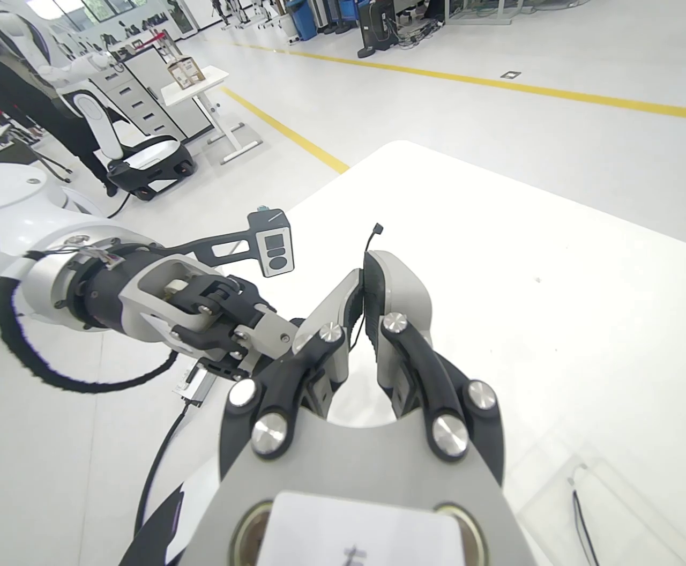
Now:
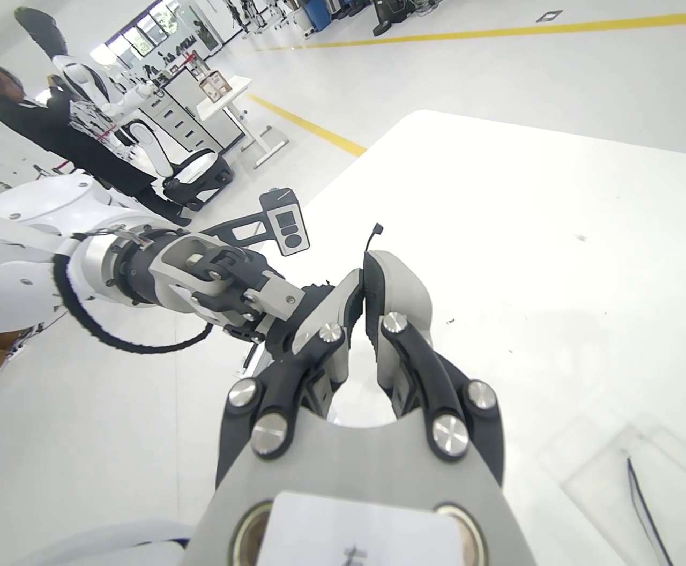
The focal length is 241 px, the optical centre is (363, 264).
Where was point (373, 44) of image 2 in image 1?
[358, 65]
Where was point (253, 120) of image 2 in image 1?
[225, 115]
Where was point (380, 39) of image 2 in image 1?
[365, 62]
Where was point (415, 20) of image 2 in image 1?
[397, 51]
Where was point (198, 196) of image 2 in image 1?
[151, 185]
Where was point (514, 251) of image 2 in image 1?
[481, 286]
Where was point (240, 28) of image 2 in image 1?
[220, 18]
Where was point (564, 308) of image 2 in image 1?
[522, 343]
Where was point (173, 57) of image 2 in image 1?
[138, 30]
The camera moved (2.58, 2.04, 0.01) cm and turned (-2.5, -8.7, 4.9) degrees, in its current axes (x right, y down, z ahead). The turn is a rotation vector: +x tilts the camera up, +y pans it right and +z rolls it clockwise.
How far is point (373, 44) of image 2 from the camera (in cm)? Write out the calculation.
In image 1: (358, 65)
Lens distortion: small
Without the rotation = (358, 65) rotated by (2.5, 8.7, -4.9) degrees = (377, 46)
Parallax in x = 377 − 373 = 4 px, too small to triangulate
Depth ≈ 305.7 cm
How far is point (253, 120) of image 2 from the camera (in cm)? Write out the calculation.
In image 1: (225, 115)
Lens distortion: small
Without the rotation = (225, 115) rotated by (2.5, 8.7, -4.9) degrees = (255, 122)
Parallax in x = 255 − 253 = 2 px, too small to triangulate
Depth ≈ 363.2 cm
